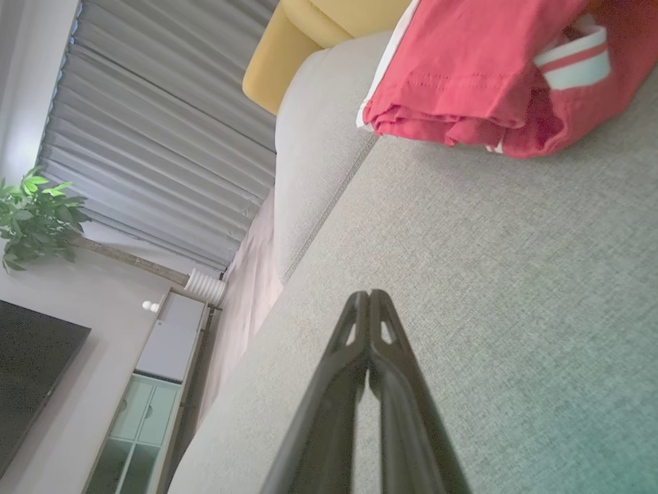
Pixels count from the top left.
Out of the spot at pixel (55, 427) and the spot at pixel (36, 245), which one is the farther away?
spot at pixel (36, 245)

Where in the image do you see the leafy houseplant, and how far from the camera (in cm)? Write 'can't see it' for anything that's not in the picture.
(32, 212), 285 cm

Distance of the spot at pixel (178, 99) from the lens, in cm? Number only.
339

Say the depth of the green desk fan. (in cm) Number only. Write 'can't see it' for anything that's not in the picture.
can't see it

